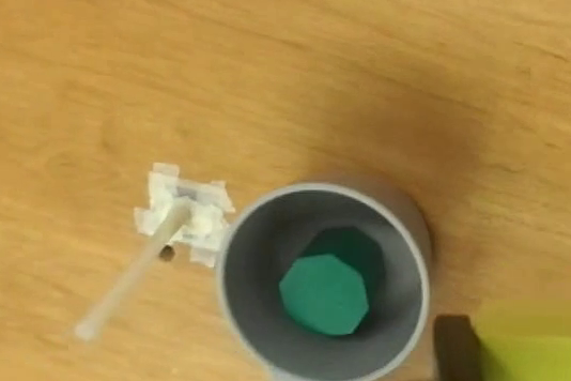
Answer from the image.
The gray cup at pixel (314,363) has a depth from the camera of 32.8 cm.
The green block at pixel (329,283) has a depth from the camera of 32.3 cm.
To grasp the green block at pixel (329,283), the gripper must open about 3.5 cm.
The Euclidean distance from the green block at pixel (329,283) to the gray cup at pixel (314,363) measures 3.5 cm.
